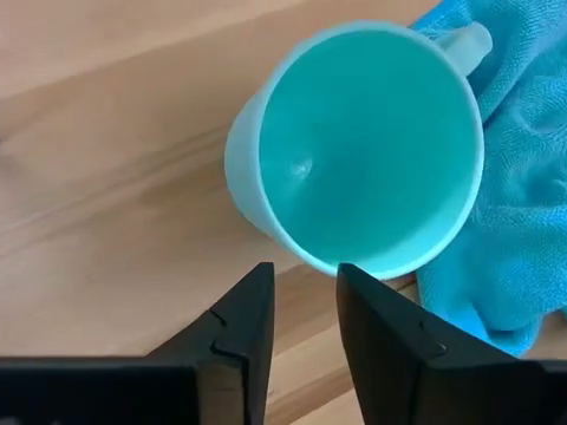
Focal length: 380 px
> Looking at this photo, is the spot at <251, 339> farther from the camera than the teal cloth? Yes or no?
No
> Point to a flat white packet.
No flat white packet visible
